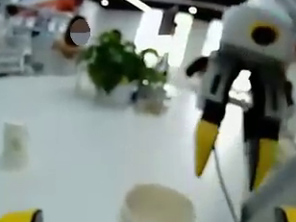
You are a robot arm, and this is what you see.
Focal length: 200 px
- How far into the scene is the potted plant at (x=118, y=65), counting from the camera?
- 79.7 cm
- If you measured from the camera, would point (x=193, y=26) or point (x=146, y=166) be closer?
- Point (x=146, y=166)
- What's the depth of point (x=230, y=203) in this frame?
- 37.7 cm
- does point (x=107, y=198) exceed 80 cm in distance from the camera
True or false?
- False
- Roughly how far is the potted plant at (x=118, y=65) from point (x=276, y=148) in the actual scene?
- 71.0 cm
